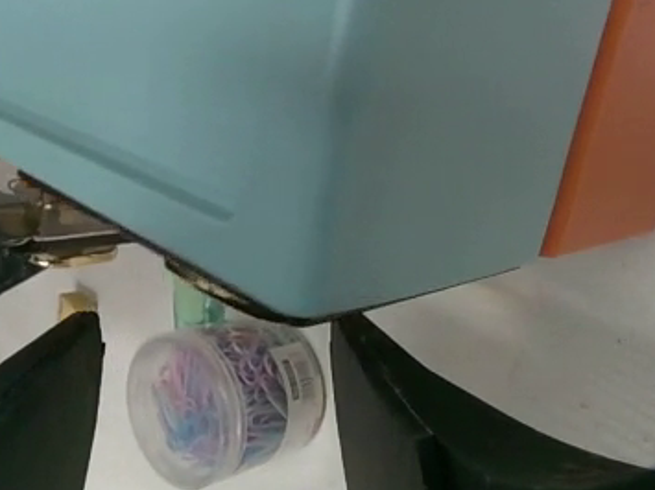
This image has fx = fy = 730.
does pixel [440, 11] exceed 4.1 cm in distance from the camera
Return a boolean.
true
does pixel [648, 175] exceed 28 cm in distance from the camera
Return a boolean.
false
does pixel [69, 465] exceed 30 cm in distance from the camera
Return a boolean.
false
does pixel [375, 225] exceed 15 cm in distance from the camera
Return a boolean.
false
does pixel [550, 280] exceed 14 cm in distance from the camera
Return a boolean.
true
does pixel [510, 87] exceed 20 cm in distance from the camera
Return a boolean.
false
